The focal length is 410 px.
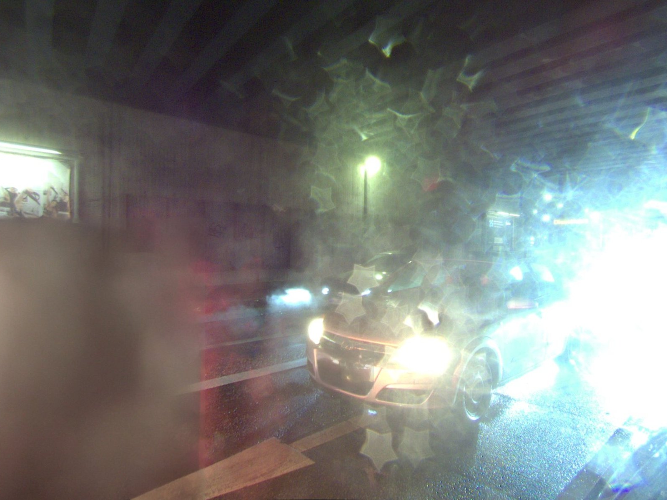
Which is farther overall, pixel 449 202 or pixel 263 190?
pixel 449 202

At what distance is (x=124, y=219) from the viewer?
10.3 m

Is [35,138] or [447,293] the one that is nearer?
[447,293]

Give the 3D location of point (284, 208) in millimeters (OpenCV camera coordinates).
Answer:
(-1650, -1358, 13854)

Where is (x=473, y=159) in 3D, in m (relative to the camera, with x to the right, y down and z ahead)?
(6.51, -4.06, 19.55)

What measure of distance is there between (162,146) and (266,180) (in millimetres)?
3410

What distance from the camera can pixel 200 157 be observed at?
38.4 ft

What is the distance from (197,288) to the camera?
36.9 ft

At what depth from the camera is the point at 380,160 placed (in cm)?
1992

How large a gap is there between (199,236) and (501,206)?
1966 cm

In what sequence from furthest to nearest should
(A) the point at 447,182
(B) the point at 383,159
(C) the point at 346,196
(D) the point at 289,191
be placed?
(A) the point at 447,182 → (B) the point at 383,159 → (C) the point at 346,196 → (D) the point at 289,191

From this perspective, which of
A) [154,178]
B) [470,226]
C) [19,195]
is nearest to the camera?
[19,195]

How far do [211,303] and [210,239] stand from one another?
3455mm

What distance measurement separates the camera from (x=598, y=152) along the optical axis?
17.4 meters

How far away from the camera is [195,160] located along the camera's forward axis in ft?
37.9

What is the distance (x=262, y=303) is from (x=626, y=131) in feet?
45.1

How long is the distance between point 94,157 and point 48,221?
180 centimetres

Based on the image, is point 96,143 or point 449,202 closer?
point 96,143

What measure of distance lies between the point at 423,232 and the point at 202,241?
11250 millimetres

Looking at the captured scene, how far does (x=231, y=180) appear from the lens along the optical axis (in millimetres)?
12400

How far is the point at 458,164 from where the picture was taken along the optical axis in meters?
20.3

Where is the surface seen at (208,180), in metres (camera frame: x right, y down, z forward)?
(-3.64, -1.95, 11.86)

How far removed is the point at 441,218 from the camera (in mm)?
20756
